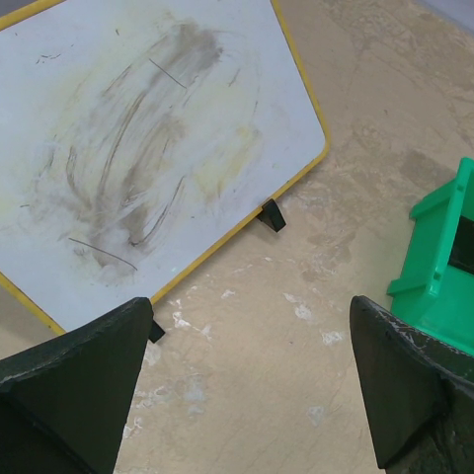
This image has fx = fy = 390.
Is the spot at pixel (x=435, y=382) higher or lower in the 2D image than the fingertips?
Lower
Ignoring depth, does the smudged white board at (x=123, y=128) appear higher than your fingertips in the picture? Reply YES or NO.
YES
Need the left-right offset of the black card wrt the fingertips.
Right: 23.1 cm
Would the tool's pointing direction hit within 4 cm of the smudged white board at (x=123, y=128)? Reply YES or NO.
NO
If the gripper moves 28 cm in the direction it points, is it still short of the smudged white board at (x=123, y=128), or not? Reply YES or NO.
NO
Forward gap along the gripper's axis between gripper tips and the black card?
19.3 cm
